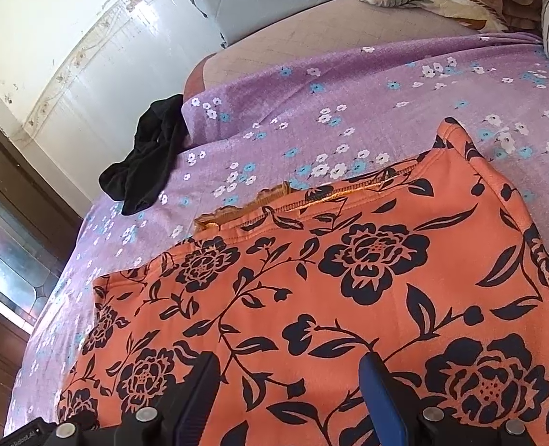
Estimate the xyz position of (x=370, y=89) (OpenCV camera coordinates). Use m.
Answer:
(0.167, -0.249, 0.474)

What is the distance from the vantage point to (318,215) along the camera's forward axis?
0.908 ft

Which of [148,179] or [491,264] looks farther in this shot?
[148,179]

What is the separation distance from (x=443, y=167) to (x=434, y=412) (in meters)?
0.20

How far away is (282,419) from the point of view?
131 millimetres

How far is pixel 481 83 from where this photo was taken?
0.35 metres

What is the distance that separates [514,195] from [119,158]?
1276 millimetres

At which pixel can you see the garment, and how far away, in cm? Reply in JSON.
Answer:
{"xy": [354, 304], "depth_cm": 17.5}

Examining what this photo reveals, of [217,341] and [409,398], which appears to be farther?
[217,341]

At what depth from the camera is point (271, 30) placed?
58.8 centimetres

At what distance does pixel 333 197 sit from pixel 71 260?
2.708 feet

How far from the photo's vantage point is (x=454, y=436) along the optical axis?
0.168 ft

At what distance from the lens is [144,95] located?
914mm

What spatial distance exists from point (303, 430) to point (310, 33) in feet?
2.18

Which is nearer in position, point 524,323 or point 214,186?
point 524,323

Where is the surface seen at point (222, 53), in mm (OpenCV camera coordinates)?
(-133, -439, 654)

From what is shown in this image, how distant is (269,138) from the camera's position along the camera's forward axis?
513 mm

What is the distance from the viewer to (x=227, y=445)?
0.13m
